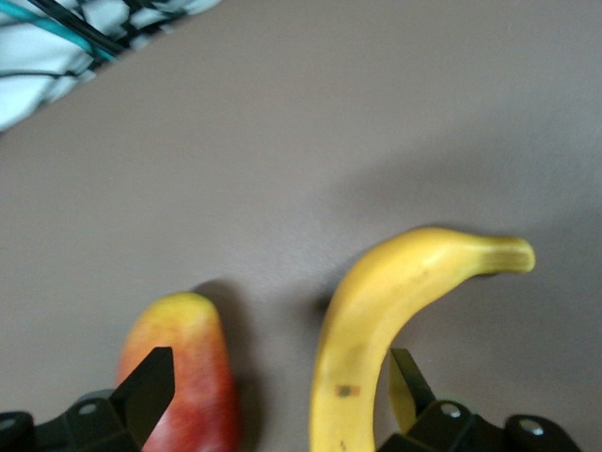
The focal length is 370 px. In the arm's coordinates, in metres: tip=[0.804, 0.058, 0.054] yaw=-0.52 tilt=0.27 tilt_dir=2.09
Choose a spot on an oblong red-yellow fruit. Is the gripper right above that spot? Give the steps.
Oblong red-yellow fruit: pixel (199, 421)
Spot straight below the gripper: (308, 339)
Gap right in the image: about -0.045 m
Gap up in the image: about -0.032 m
Image right, in the arm's axes = (cos(yaw), sin(yaw)) = (cos(-0.52), sin(-0.52)) = (0.868, -0.497)
Image up, in the arm's axes = (-sin(yaw), cos(yaw)) = (0.497, 0.868)
Move = gap right * image right + gap up * image up = -0.045 * (0.868, -0.497) + (-0.032) * (0.497, 0.868) = (-0.055, -0.005) m
Target = tip + move = (0.804, 0.058) + (-0.055, -0.005) = (0.749, 0.053) m
Length of the move = sqrt((-0.055)^2 + (-0.005)^2) = 0.055 m
Lined up (within 0.02 m)? 0.055 >= 0.02, so no
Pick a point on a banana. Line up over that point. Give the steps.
Banana: pixel (415, 267)
Spot straight below the gripper: (308, 339)
Gap right in the image: about 0.060 m
Gap up in the image: about 0.044 m
Image right, in the arm's axes = (cos(yaw), sin(yaw)) = (cos(-0.52), sin(-0.52)) = (0.868, -0.497)
Image up, in the arm's axes = (-sin(yaw), cos(yaw)) = (0.497, 0.868)
Move = gap right * image right + gap up * image up = 0.060 * (0.868, -0.497) + 0.044 * (0.497, 0.868) = (0.074, 0.008) m
Target = tip + move = (0.804, 0.058) + (0.074, 0.008) = (0.878, 0.066) m
Length of the move = sqrt(0.074^2 + 0.008^2) = 0.074 m
Already lined up (within 0.02 m)? 0.074 >= 0.02, so no
